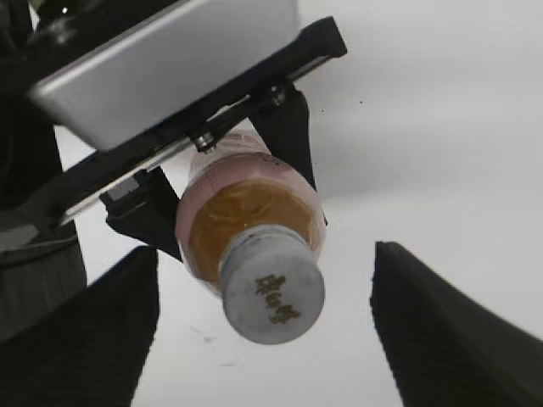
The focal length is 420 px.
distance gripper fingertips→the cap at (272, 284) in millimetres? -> It's 9 mm.
